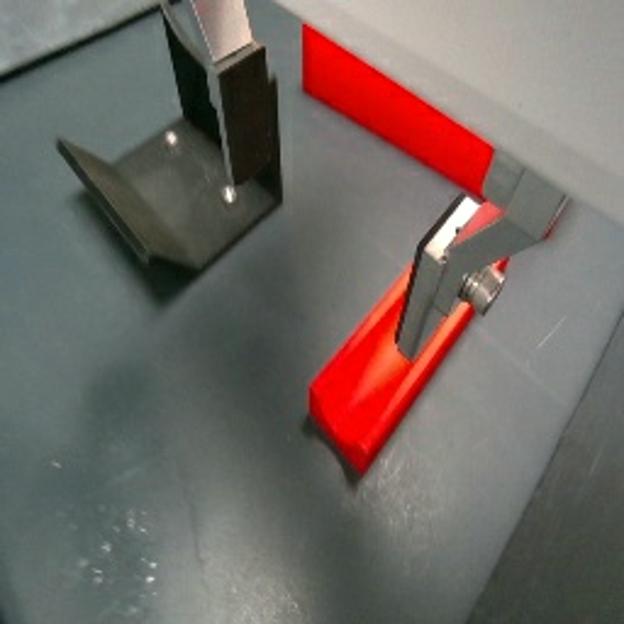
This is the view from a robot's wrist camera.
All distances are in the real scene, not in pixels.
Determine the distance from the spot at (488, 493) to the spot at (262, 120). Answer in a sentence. The segment joining the spot at (488, 493) and the spot at (262, 120) has a length of 17.3 cm.
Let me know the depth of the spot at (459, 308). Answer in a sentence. The spot at (459, 308) has a depth from the camera of 21.3 cm.
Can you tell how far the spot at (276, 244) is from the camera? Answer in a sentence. In camera coordinates, the spot at (276, 244) has a depth of 26.6 cm.
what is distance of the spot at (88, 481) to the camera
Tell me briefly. The spot at (88, 481) sits 19.2 cm from the camera.
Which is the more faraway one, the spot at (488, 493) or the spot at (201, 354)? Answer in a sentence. Looking at the spot at (488, 493) and the spot at (201, 354), the one further back is the spot at (201, 354).
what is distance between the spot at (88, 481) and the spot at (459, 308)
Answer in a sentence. Measured in 3D, the distance from the spot at (88, 481) to the spot at (459, 308) is 20.9 cm.
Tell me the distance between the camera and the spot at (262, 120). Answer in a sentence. In this image, the depth of the spot at (262, 120) is roughly 16.9 cm.
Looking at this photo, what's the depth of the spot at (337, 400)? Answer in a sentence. The z-distance from the camera to the spot at (337, 400) is 19.0 cm.
